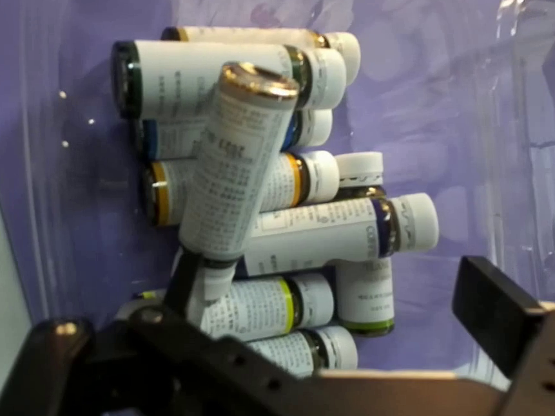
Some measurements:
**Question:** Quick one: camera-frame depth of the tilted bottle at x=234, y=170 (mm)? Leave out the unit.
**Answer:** 136

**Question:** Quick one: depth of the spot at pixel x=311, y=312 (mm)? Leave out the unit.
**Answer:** 179

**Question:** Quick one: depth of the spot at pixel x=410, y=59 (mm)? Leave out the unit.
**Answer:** 233

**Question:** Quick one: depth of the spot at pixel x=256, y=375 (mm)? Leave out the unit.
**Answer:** 86

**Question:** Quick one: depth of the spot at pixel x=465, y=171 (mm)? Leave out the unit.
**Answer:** 249

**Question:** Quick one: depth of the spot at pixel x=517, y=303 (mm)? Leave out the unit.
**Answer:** 132

